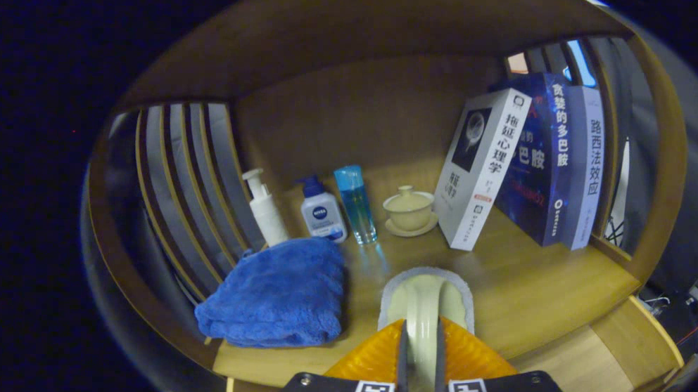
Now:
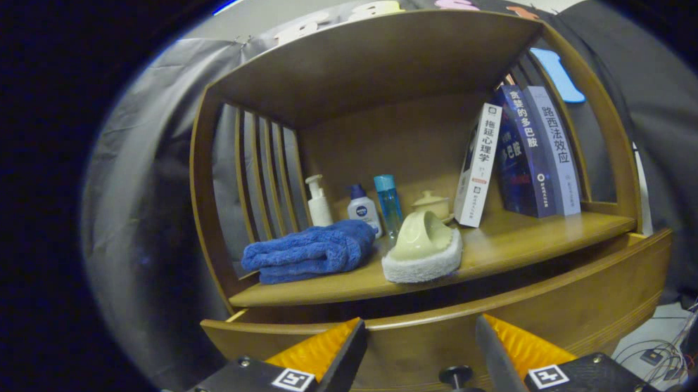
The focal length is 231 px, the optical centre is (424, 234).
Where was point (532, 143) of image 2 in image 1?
[562, 161]
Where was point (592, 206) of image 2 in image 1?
[601, 244]
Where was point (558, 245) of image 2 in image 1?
[572, 328]
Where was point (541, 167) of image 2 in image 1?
[562, 192]
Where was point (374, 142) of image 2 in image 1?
[334, 112]
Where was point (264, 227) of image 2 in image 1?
[205, 264]
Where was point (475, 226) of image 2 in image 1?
[468, 250]
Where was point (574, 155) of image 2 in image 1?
[603, 183]
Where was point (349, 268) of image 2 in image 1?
[330, 342]
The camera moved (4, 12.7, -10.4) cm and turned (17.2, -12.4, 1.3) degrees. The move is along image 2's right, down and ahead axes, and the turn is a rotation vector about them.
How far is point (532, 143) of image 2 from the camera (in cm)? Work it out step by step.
Match in image 1: (562, 161)
Lens distortion: too large to triangulate
Depth ~ 31.2 cm
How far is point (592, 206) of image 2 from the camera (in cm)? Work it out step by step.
Match in image 1: (601, 244)
Lens distortion: too large to triangulate
Depth ~ 28.2 cm
